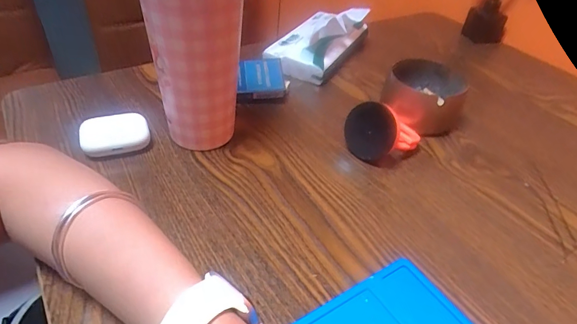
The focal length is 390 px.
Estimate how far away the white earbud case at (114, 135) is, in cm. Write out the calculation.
Edge pixels: (79, 140), (149, 129)
Physical size ≈ 6.6 cm
Apparent size = sqrt((149 - 79)^2 + (140 - 129)^2) = 71 px
Depth = focal length * physical size / apparent size = 390 * 6.6 / 71 = 36.3 cm
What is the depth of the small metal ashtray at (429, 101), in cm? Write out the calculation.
Edge pixels: (386, 78), (460, 115)
Physical size ≈ 9.3 cm
Apparent size = sqrt((460 - 386)^2 + (115 - 78)^2) = 83 px
Depth = focal length * physical size / apparent size = 390 * 9.3 / 83 = 43.7 cm
